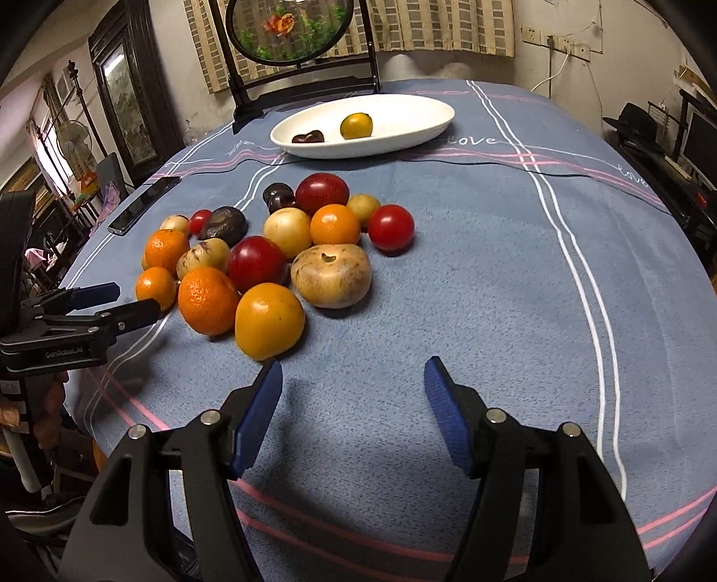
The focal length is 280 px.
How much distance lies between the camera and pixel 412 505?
8.3 centimetres

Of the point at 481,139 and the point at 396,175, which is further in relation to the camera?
the point at 481,139

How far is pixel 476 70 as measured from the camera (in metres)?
0.79

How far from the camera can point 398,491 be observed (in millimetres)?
88

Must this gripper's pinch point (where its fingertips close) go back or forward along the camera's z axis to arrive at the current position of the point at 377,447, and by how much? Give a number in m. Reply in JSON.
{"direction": "back", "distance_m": 0.025}

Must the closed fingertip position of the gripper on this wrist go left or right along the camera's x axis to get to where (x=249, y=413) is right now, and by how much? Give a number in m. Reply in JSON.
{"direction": "left", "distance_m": 0.035}

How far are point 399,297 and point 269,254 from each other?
82 mm

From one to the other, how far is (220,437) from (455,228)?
190mm

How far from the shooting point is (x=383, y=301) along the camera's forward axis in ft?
0.53

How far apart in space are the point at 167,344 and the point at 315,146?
23.3 centimetres

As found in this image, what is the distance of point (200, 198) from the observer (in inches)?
12.35

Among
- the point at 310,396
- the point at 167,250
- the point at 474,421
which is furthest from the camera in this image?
the point at 167,250

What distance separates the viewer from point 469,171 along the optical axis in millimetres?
236

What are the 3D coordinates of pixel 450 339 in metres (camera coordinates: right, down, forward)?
(0.050, 0.025, 0.137)

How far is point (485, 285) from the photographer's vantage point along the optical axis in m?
0.15

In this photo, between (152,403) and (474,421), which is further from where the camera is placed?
(152,403)

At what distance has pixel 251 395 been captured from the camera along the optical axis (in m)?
0.09

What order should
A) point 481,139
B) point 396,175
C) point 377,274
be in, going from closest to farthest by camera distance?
point 377,274, point 396,175, point 481,139

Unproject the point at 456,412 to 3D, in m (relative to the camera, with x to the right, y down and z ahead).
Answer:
(0.032, 0.038, 0.077)

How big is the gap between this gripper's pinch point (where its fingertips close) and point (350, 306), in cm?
4.3

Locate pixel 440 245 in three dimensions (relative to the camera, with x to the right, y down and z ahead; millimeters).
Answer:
(59, -32, 181)

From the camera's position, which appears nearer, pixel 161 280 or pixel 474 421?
pixel 474 421

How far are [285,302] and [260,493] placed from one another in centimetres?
9.4

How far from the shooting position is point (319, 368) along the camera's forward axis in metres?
0.14

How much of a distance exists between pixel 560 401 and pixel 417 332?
0.282ft

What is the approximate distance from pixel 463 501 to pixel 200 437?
0.320 feet

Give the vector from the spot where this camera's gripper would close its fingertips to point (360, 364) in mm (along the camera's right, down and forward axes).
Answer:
(2, 0, 8)
